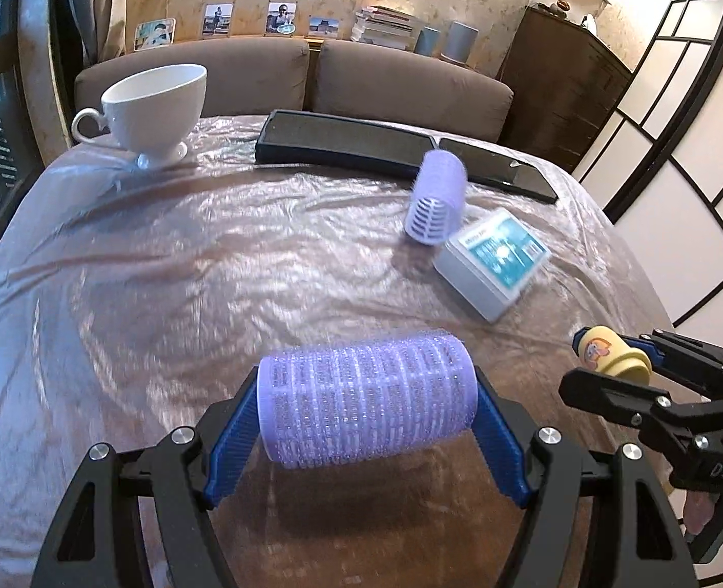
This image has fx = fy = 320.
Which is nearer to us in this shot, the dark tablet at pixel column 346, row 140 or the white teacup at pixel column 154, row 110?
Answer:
The white teacup
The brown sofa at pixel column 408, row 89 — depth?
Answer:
Approx. 1100 millimetres
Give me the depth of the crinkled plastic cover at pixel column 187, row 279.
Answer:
Approx. 150 millimetres
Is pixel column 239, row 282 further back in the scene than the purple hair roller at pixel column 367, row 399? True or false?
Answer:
True
